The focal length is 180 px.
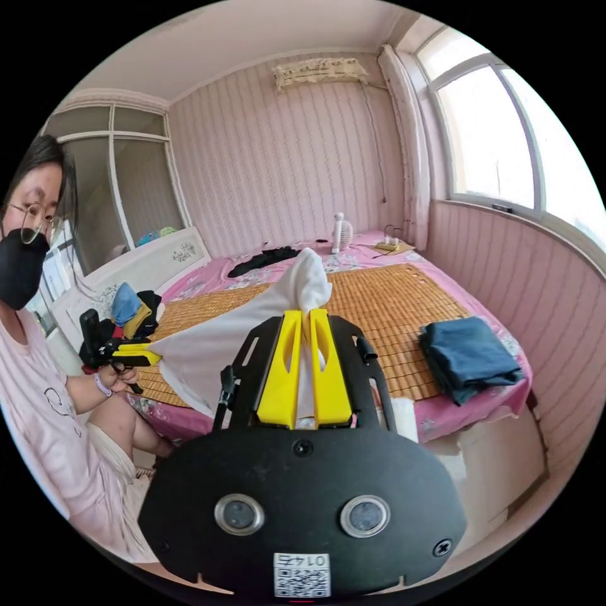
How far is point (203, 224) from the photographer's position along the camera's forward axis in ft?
6.69

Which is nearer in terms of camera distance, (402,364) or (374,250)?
(402,364)

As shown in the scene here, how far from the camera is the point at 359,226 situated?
2.01 meters

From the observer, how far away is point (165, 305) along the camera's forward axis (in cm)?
130.0

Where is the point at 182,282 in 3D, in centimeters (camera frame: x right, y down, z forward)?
(-134.1, -29.2, 169.4)

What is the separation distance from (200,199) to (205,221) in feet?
1.06

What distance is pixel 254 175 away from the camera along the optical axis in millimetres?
1696

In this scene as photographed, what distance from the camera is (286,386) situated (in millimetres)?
69

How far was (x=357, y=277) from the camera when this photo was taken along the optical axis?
1011mm

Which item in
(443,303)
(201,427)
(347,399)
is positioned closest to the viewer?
(347,399)

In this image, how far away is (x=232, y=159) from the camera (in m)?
1.56

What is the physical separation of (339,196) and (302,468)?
7.496 feet

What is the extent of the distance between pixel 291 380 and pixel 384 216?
2.40 m

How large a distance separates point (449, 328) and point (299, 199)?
2.05m

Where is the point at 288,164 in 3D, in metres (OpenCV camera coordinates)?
(-0.168, -1.645, 1.628)

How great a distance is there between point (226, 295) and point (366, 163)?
6.803 ft

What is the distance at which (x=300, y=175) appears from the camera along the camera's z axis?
1705mm

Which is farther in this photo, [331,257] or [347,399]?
[331,257]

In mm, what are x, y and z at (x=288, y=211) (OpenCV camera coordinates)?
(-178, -1179, 1954)

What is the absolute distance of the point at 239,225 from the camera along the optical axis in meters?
2.06

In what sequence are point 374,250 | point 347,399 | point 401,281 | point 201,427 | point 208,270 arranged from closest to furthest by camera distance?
point 347,399 < point 201,427 < point 401,281 < point 374,250 < point 208,270

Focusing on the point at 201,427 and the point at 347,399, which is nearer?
the point at 347,399
